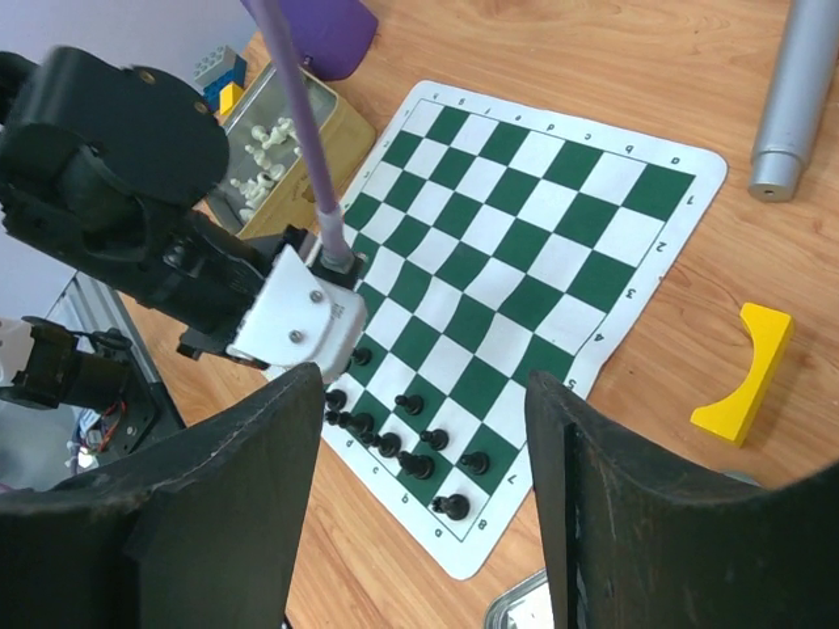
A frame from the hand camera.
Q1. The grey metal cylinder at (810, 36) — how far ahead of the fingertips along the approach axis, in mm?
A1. Around 264 mm forward.

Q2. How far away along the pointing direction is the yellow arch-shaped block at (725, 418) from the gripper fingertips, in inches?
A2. That'd be 2.6 in.

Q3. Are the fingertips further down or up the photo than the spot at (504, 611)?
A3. The fingertips are further up in the photo.

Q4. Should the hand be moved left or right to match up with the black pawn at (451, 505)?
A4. Right, no doubt.

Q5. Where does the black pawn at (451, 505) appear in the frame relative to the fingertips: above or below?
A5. The black pawn at (451, 505) appears below the fingertips in the frame.

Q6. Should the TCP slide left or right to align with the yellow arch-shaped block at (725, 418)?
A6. Pretty sure it's right.

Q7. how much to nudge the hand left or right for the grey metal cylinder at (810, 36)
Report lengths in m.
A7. Just about 0.228 m right.

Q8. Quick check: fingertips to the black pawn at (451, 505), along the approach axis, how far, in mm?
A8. The black pawn at (451, 505) is 61 mm ahead.

